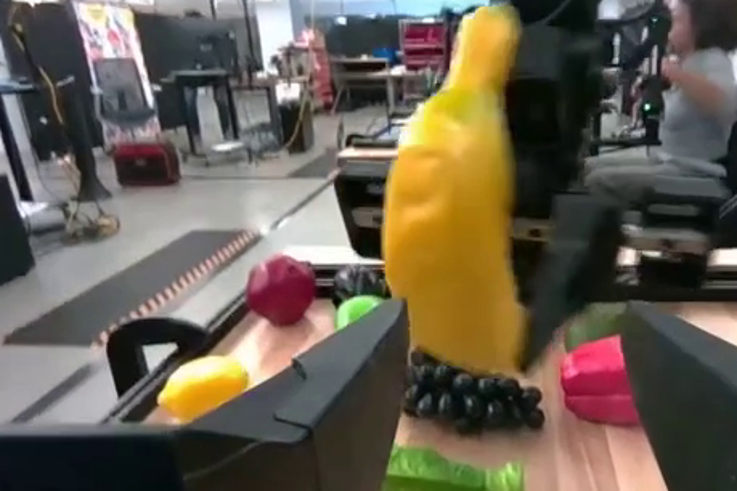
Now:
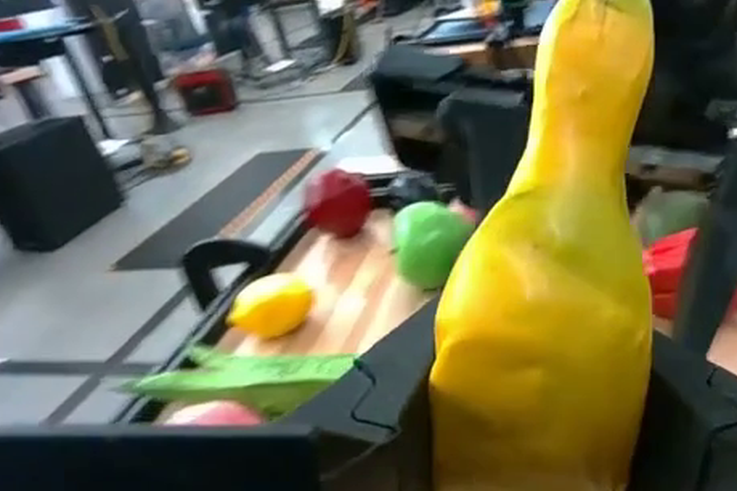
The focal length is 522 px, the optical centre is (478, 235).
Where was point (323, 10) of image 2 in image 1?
[280, 99]
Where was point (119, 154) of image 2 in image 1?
[39, 218]
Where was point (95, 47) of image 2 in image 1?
[33, 108]
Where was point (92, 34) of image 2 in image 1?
[33, 95]
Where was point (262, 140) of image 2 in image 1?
[198, 217]
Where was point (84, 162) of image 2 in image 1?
[0, 223]
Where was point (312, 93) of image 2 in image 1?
[257, 176]
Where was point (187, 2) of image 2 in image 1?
[141, 76]
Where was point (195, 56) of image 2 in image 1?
[141, 128]
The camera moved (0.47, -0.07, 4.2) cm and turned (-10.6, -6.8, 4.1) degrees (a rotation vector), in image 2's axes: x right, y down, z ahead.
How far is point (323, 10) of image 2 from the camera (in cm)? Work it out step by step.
Same point in image 1: (280, 99)
Lens distortion: small
Corrected for the turn = (280, 99) rotated by (10.6, 6.8, -4.1) degrees = (325, 10)
Disparity in x = 325 - 323 = 2 px, too small to triangulate
Estimated depth: about 524.7 cm
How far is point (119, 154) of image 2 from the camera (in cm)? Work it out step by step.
Same point in image 1: (39, 218)
Lens distortion: small
Corrected for the turn = (39, 218) rotated by (10.6, 6.8, -4.1) degrees = (126, 153)
Disparity in x = 126 - 119 = 7 px, too small to triangulate
Estimated depth: about 362.9 cm
